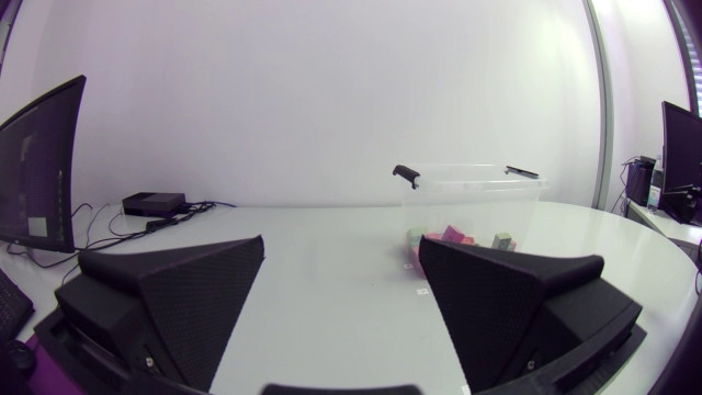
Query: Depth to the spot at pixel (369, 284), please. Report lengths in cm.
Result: Looks like 38.7 centimetres.
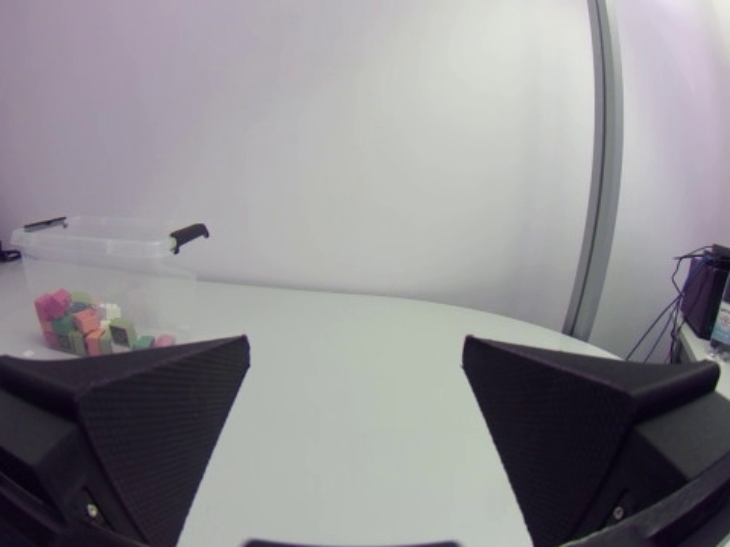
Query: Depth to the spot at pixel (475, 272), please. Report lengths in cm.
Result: Looks like 84.2 centimetres.
